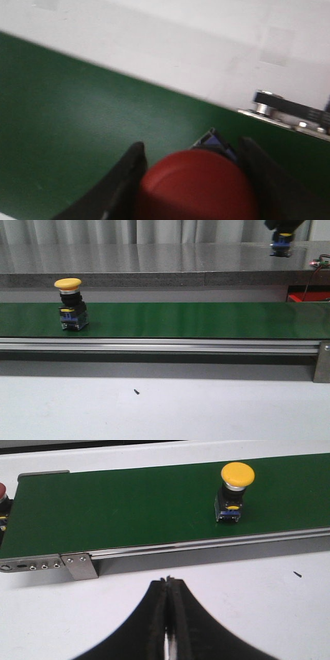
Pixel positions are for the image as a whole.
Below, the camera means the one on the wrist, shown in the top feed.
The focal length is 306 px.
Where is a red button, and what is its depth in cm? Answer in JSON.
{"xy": [198, 194], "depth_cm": 8.3}
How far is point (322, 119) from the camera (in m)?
0.259
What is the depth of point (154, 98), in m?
0.270
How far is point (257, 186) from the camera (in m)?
0.087
